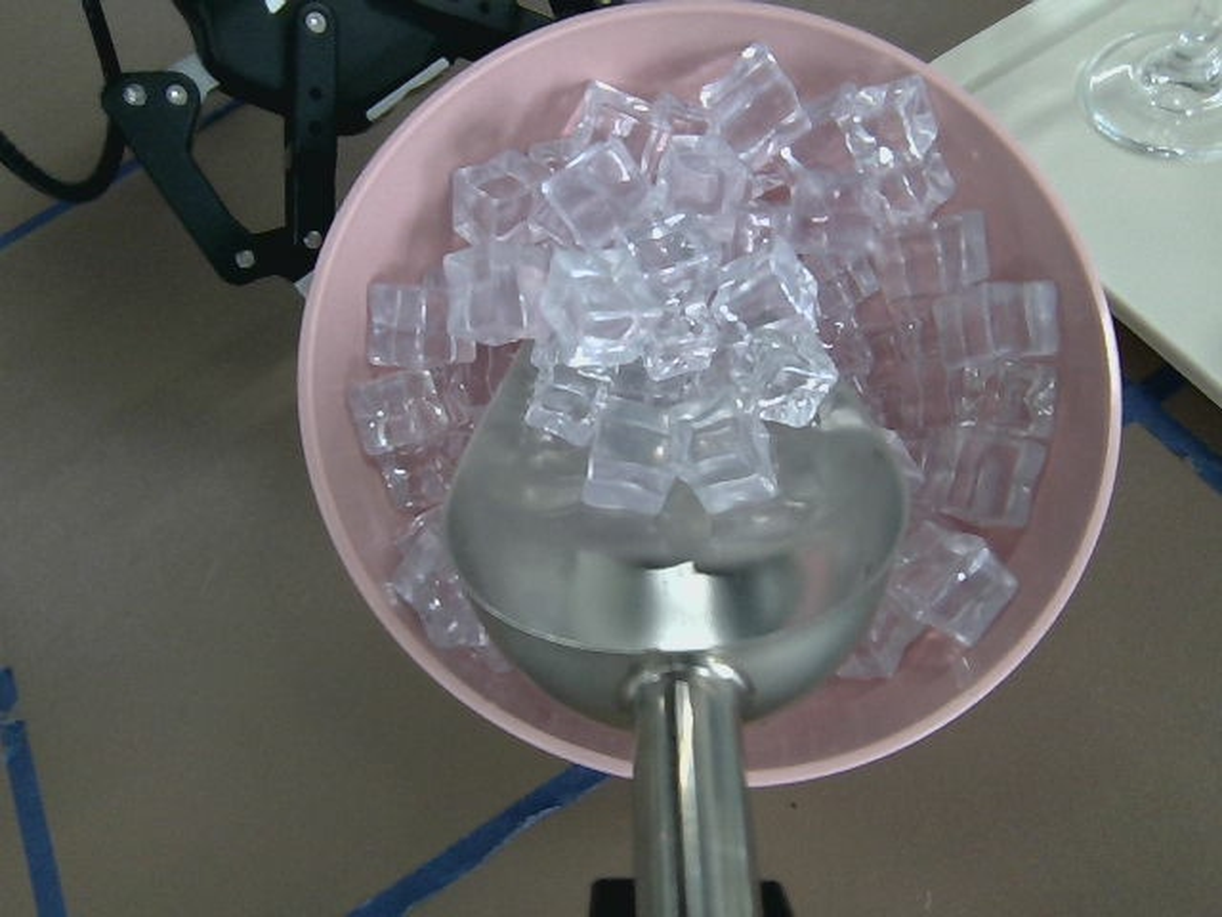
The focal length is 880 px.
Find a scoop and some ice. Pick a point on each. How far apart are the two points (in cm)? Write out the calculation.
Scoop: at (676, 621), depth ~ 15.3 cm
Ice: at (493, 277), depth ~ 23.3 cm
Gap in the image plane ~ 8.7 cm
Depth gap = 23.3 - 15.3 = 8.0 cm
Total distance = sqrt(gap in the image plane**2 + depth gap**2) = sqrt(8.7**2 + 8.0**2) = 11.8 cm
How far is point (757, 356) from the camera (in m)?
0.213
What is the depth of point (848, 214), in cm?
24.9
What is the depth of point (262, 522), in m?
0.350
